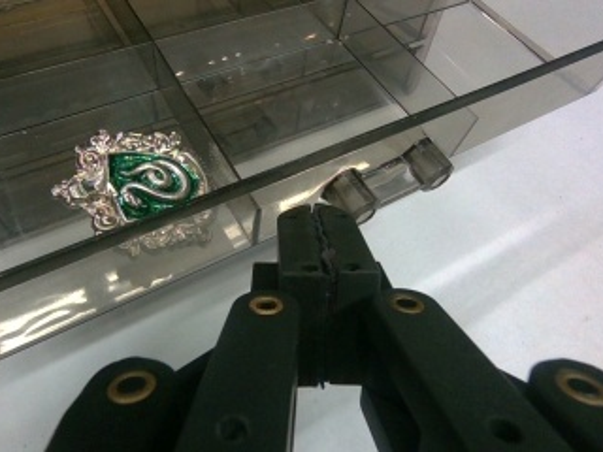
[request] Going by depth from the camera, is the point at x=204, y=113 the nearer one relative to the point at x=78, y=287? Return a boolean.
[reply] false
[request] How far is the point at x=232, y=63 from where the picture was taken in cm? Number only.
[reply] 16.8
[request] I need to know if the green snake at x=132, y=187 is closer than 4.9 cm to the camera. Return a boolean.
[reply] false
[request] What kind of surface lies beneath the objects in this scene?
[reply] They are on a plain white surface.
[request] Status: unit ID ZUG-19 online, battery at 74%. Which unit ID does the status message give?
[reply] The unit ID is ZUG-19.
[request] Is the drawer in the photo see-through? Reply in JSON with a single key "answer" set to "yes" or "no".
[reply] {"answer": "yes"}
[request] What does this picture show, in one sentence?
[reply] A black gripper is in front of a see-through drawer with dividers, which holds an ornate silver and green badge with a snake on it.
